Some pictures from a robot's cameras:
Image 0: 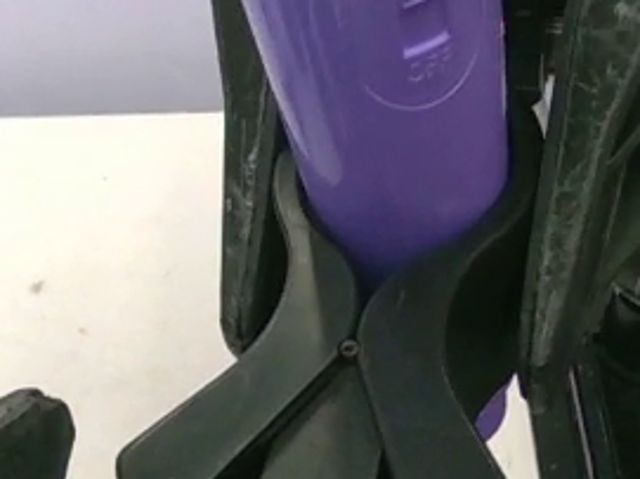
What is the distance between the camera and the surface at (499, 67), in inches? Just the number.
5.6

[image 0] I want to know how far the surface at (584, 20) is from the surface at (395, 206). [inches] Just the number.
1.7

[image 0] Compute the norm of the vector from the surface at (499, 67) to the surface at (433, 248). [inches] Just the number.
1.1

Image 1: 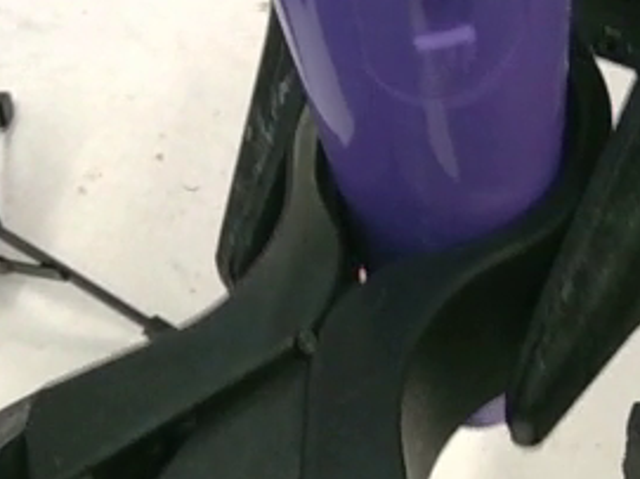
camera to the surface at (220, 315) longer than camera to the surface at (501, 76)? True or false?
true

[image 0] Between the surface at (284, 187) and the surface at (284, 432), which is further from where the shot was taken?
surface at (284, 187)

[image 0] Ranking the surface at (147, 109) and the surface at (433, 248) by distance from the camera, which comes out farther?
surface at (147, 109)

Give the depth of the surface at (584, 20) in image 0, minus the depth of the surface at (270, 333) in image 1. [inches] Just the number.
1.1

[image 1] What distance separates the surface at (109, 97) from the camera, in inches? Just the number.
23.8

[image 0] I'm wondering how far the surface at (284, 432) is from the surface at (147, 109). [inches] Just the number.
30.4

